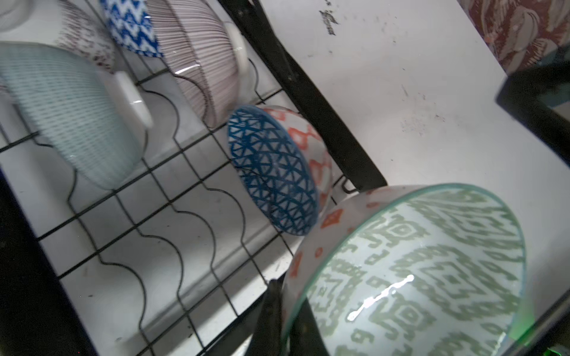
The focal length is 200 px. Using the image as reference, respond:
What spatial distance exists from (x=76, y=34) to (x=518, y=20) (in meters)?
0.681

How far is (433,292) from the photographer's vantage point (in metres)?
0.119

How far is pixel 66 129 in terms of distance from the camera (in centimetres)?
12.6

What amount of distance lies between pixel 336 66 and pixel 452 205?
0.864ft

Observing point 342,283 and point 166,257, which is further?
point 166,257

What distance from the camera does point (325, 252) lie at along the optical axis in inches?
2.67

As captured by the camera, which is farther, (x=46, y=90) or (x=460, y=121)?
(x=460, y=121)

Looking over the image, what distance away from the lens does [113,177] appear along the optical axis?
0.158 meters

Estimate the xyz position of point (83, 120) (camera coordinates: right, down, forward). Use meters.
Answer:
(-0.132, -0.033, 0.131)

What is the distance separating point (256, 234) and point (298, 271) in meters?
0.159

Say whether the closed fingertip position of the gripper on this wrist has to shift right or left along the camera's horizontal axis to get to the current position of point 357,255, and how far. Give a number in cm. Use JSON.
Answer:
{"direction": "right", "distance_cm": 4.6}

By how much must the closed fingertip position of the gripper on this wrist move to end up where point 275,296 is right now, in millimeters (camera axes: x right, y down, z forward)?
(-3, -5, -14)

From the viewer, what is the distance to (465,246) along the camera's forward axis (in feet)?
0.351

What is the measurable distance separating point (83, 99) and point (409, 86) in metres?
0.388

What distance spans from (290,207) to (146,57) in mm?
242

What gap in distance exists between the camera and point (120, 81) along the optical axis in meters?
0.162

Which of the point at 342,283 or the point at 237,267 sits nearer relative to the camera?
the point at 342,283

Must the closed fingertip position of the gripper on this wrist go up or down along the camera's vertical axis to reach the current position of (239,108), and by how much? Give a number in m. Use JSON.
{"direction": "up", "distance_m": 0.098}

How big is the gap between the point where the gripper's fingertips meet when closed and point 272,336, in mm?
32

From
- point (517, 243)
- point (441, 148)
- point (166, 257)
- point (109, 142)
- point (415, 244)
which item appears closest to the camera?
point (517, 243)

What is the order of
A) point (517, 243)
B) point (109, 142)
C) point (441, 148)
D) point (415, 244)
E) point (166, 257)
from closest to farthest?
point (517, 243)
point (415, 244)
point (109, 142)
point (166, 257)
point (441, 148)

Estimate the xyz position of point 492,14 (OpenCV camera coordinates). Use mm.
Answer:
(423, -300, 404)

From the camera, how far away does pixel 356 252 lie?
0.122 metres

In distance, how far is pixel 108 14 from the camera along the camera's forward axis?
20.2cm

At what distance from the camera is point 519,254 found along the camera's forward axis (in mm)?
94

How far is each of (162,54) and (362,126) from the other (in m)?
0.264

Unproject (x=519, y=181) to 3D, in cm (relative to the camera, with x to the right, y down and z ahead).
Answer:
(36.2, 1.2, 30.8)
